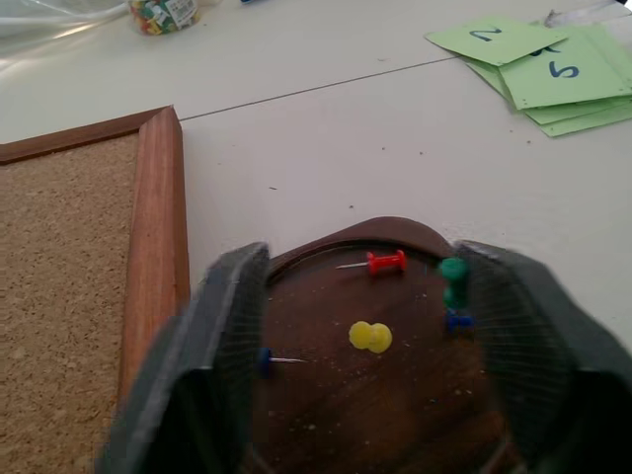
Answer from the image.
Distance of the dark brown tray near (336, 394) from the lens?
About 119 mm
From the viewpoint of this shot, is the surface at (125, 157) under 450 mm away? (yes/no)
Yes
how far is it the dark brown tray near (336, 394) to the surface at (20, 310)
About 124 mm
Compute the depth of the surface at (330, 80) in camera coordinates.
About 260 mm
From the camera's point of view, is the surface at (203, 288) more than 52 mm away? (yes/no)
Yes
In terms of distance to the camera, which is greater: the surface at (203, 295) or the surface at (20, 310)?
The surface at (20, 310)
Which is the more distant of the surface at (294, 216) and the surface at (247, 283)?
The surface at (294, 216)
